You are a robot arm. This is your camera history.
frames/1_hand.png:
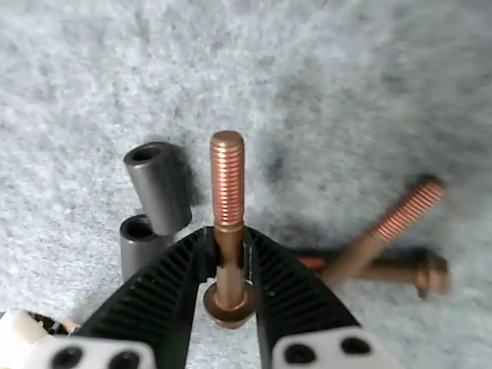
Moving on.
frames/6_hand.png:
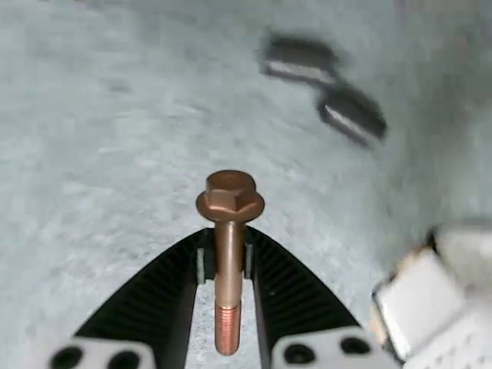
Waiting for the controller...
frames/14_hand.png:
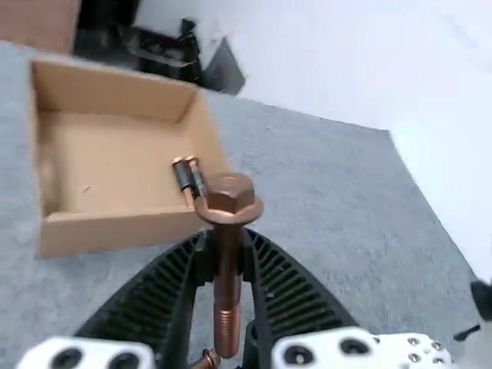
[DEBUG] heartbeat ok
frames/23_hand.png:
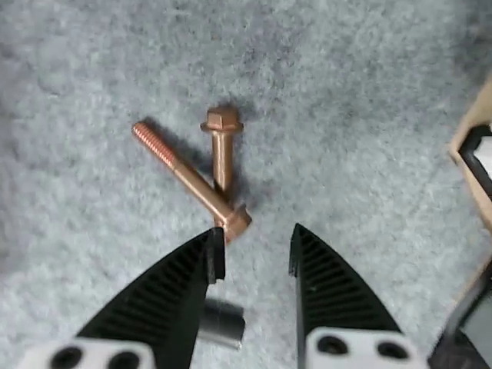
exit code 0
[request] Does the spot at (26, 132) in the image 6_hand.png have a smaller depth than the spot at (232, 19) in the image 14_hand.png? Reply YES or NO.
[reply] YES
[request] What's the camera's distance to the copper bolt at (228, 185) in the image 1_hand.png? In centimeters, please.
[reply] around 11cm
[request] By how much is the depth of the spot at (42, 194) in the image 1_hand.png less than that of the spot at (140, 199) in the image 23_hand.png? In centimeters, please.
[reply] 3cm
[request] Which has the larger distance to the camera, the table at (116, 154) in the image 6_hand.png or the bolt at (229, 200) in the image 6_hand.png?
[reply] the table
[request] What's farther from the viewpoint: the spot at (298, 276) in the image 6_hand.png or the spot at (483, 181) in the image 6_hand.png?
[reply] the spot at (483, 181) in the image 6_hand.png
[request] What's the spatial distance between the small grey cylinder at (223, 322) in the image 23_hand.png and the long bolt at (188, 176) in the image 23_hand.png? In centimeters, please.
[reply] around 10cm
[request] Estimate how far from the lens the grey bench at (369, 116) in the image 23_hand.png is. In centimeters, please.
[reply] around 17cm
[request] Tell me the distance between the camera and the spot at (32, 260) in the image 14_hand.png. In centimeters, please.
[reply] around 33cm
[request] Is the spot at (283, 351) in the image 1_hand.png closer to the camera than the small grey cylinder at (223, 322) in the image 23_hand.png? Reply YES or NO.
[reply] YES
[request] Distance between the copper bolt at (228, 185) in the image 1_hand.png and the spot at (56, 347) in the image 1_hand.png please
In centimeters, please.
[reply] around 6cm
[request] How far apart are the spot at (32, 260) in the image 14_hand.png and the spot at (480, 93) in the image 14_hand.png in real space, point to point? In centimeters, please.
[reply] around 74cm
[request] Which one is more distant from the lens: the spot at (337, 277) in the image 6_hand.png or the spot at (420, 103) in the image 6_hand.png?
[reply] the spot at (337, 277) in the image 6_hand.png
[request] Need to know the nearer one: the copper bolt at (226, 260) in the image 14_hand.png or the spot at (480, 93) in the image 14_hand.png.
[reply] the copper bolt at (226, 260) in the image 14_hand.png
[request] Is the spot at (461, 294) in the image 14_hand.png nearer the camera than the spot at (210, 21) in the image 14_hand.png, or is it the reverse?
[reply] the spot at (461, 294) in the image 14_hand.png
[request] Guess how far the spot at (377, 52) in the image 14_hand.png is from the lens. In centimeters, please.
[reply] around 82cm
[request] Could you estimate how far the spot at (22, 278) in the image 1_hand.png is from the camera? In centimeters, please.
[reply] around 20cm
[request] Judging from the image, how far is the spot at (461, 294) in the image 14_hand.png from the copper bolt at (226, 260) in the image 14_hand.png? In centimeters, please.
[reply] around 55cm
